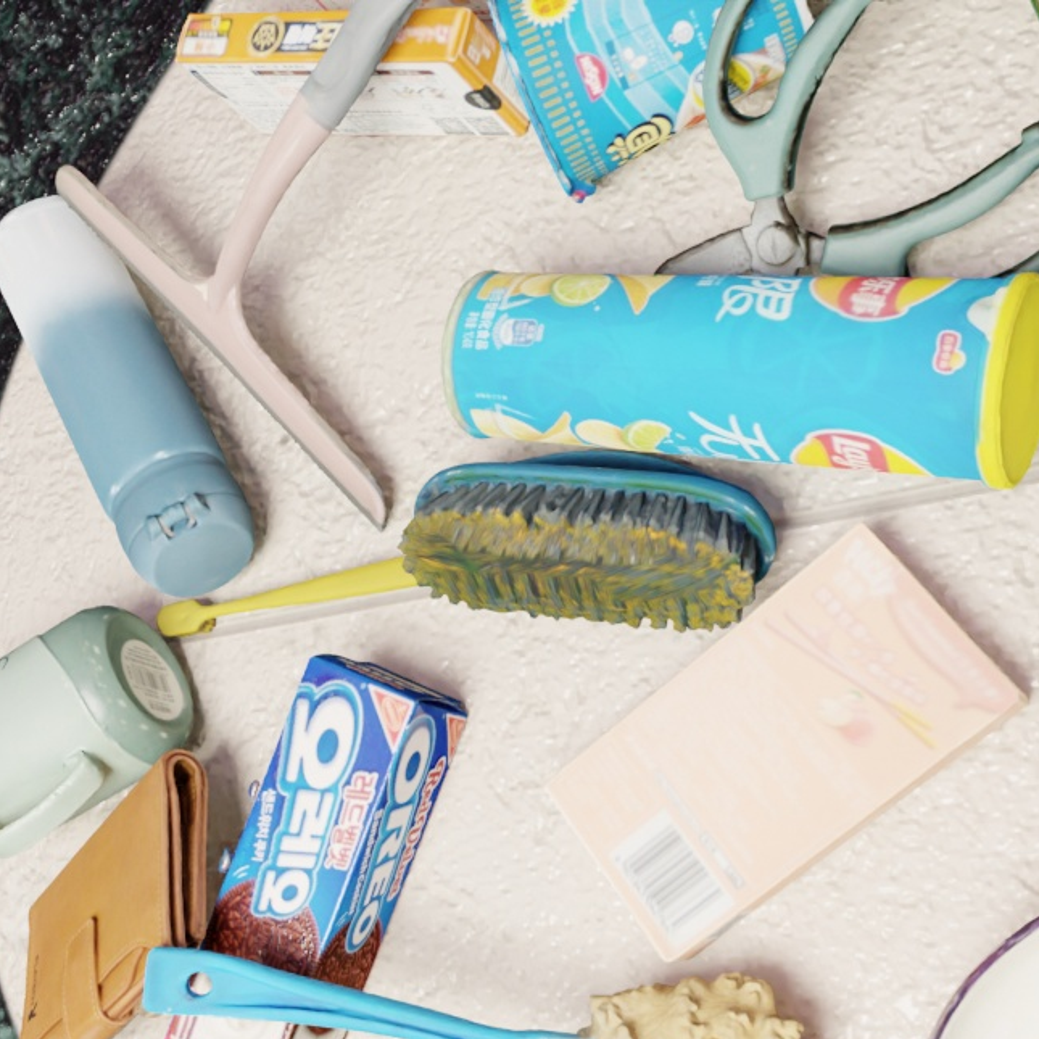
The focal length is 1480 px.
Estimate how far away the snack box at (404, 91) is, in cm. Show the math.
Edge pixels: (175, 63), (505, 67)
Physical size across the line of sight: about 15.1 cm
Apparent size = sqrt((505 - 175)^2 + (67 - 63)^2) = 330 px
Distance = focal length * physical size / apparent size = 1480 * 15.1 / 330 = 67.7 cm
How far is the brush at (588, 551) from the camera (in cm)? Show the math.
Edge pixels: (412, 516), (776, 552)
Physical size across the line of sight: about 14.3 cm
Apparent size = sqrt((776 - 412)^2 + (552 - 516)^2) = 366 px
Distance = focal length * physical size / apparent size = 1480 * 14.3 / 366 = 57.8 cm
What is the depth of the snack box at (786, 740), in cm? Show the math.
Edge pixels: (609, 878), (944, 609)
Physical size across the line of sight: about 15.8 cm
Apparent size = sqrt((944 - 609)^2 + (878 - 609)^2) = 430 px
Distance = focal length * physical size / apparent size = 1480 * 15.8 / 430 = 54.4 cm
